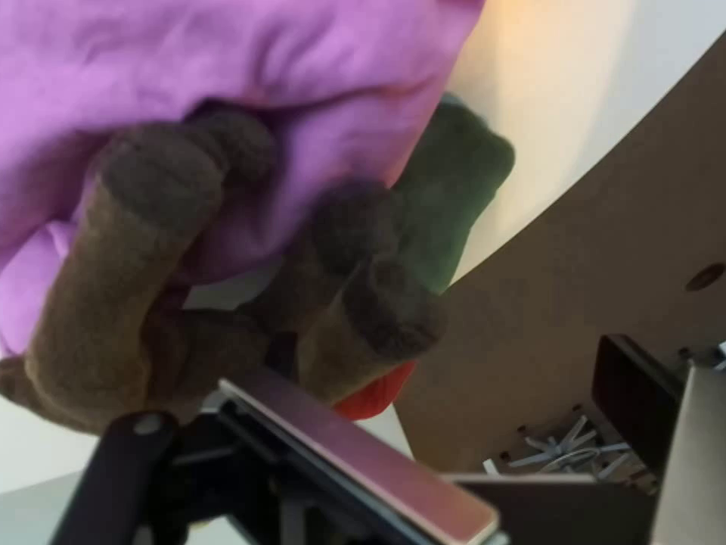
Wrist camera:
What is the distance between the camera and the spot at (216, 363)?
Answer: Roughly 19.2 cm from the viewpoint.
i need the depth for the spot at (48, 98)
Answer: Close to 16.0 cm.
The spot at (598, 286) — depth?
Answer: Close to 222.4 cm.
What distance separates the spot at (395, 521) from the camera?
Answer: Estimated at 7.5 cm.
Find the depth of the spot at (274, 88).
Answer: 16.6 cm, roughly.
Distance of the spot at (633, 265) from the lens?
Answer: About 217.5 cm.
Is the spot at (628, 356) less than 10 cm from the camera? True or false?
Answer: false
